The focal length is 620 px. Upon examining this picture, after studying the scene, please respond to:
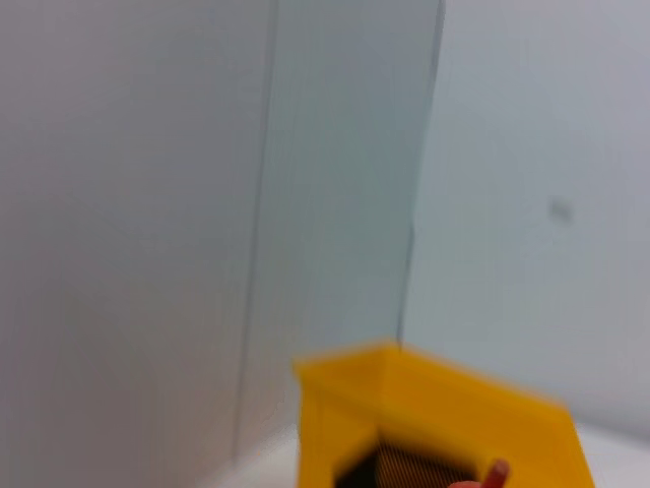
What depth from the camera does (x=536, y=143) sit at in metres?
0.94

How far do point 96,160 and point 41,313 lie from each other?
11.8cm

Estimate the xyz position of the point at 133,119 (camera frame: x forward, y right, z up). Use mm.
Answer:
(488, -145, 100)

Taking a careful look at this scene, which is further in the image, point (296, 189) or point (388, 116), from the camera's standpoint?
point (388, 116)

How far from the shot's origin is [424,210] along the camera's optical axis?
1.02 m

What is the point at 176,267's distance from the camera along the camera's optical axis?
0.55 metres

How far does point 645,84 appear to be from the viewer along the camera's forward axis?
0.86m

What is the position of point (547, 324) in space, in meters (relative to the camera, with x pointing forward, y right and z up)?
(0.944, 0.348, -0.118)

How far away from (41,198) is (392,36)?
0.57m

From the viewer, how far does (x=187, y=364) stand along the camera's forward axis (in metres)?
0.59

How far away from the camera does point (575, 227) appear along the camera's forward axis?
92.0cm

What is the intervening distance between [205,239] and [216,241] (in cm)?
1.7

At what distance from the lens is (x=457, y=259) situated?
100.4 cm

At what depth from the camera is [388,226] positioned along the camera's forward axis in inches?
37.09

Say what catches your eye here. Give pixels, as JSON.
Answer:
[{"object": "trash can", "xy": [436, 418]}]

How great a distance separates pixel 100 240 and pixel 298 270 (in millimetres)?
296

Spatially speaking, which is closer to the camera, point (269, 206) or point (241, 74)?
point (241, 74)
